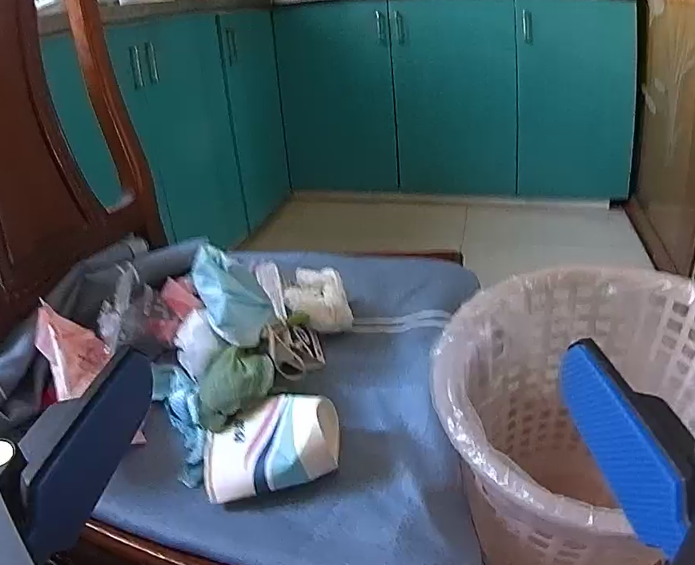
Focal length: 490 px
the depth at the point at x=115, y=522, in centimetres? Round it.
28
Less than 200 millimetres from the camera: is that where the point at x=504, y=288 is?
nope
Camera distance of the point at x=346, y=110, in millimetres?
1675
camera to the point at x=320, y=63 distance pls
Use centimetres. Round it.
160
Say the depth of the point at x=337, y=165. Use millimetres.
1796
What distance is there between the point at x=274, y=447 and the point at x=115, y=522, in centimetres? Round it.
13
